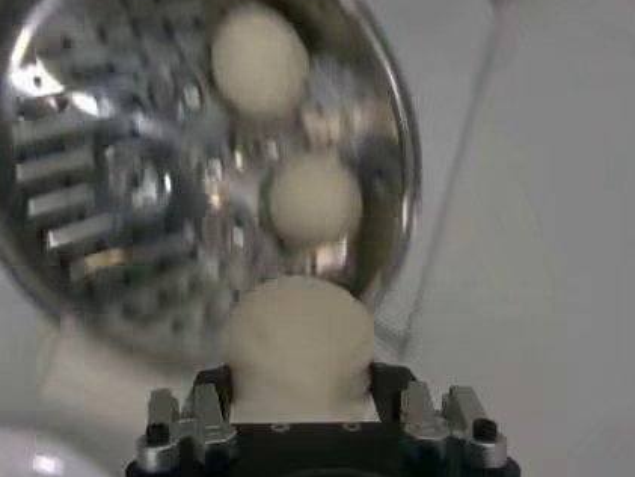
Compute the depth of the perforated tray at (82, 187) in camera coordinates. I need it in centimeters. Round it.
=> 32cm
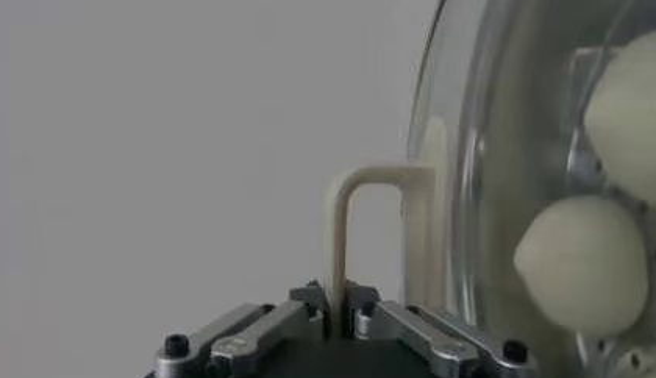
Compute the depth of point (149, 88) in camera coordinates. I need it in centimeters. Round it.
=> 55cm
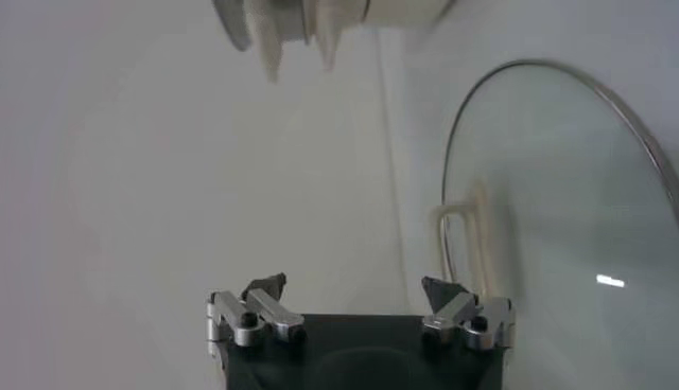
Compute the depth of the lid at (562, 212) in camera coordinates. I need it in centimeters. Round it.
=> 24cm
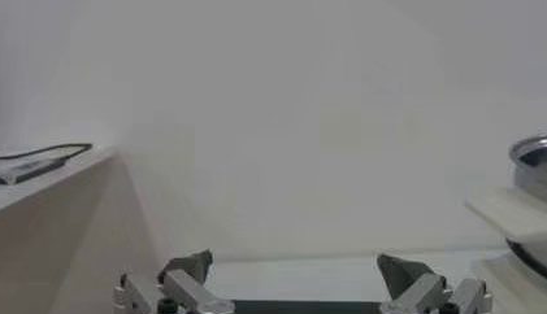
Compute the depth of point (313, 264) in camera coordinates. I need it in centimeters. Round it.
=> 66cm
